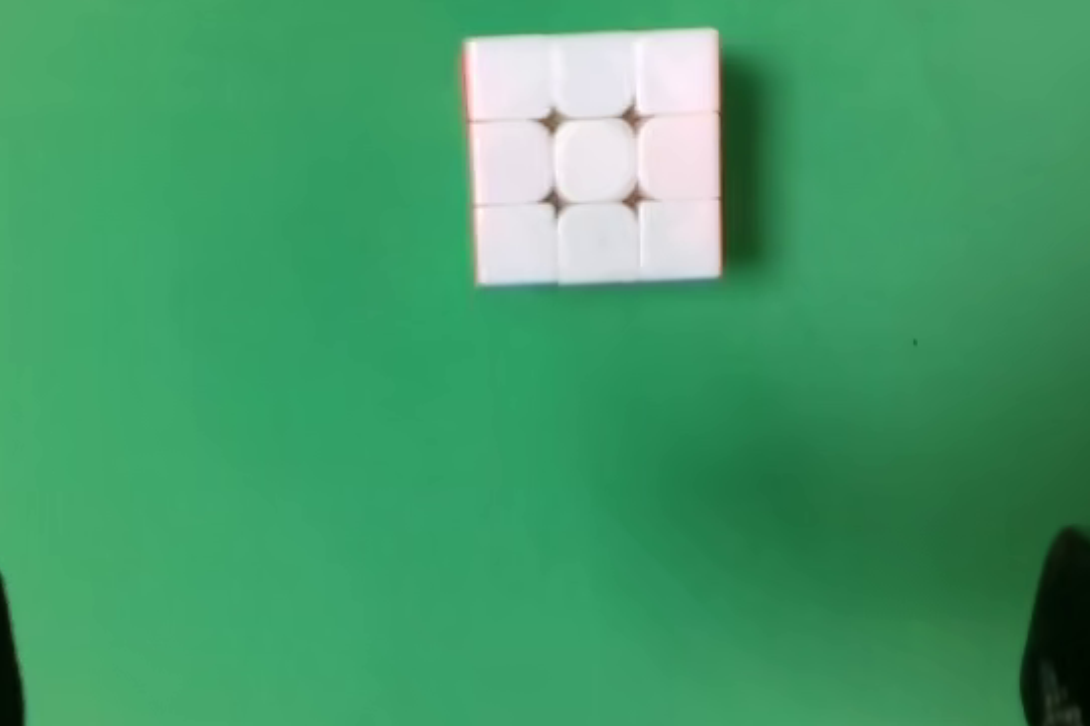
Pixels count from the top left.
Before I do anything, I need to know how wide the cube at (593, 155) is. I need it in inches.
2.2
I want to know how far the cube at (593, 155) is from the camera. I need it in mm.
280
